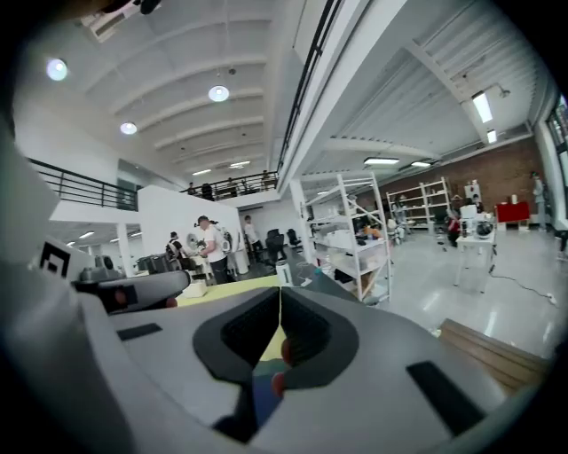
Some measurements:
distance camera the point at (290, 104) Answer: Looks like 3.65 metres.
distance camera the point at (179, 155) Answer: Looks like 6.08 metres.
distance camera the point at (235, 230) Answer: Looks like 4.20 metres.
